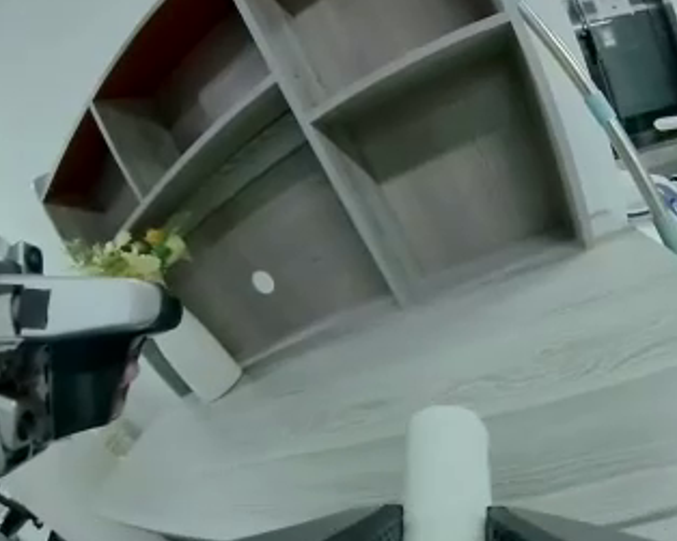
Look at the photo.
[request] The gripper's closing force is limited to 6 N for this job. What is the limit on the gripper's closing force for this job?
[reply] The gripper's closing force is limited to 6 N.
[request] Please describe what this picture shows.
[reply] The picture shows a tilted view of a pale wood-grain desk with empty shelf compartments behind it, a white object between the gripper's jaws, flowers in a white vase, and part of a robotic device at the left.
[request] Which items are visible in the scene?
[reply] Visible items include a desk with shelves, a white rounded object, a white vase with yellow and white flowers, a metallic pole, and part of a black and white robotic device.
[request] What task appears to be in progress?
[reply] A gripper appears to be holding a white cylindrical object over a desk, possibly to place it there.
[request] Tell me which of the spot at pixel column 236, row 526 and the spot at pixel column 199, row 121 is more distant from the lens.
[reply] spot at pixel column 199, row 121
[request] Which is closest to the camera between the small white cylinder at pixel column 447, row 516 and the spot at pixel column 572, row 175?
[reply] small white cylinder at pixel column 447, row 516
